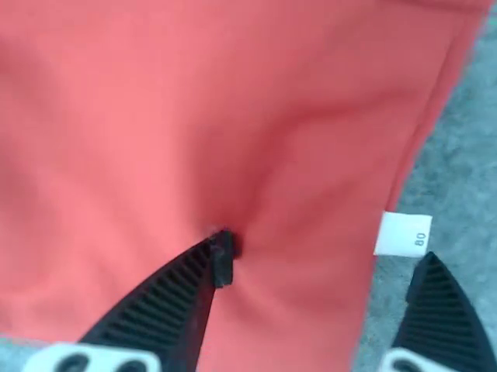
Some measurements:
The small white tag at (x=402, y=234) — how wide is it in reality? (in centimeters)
2.0 cm
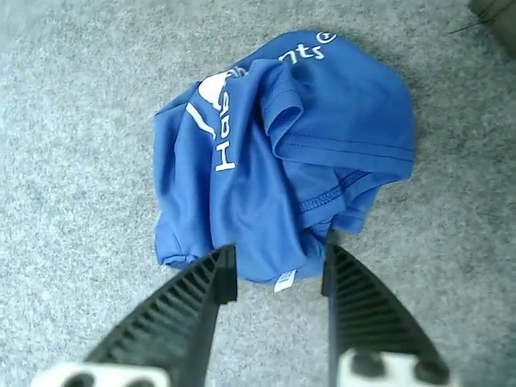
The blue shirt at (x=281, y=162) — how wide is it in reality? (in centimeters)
17.8 cm
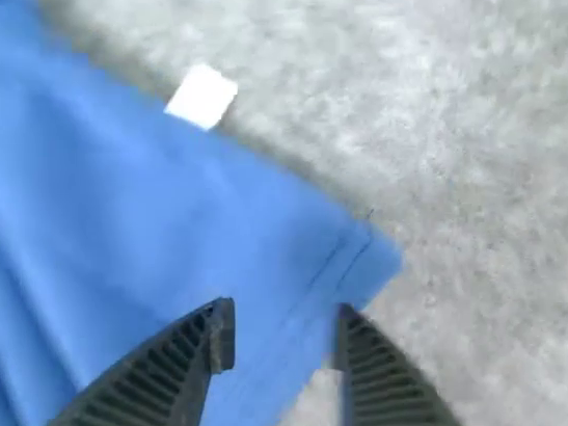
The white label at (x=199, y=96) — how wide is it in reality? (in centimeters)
1.6 cm
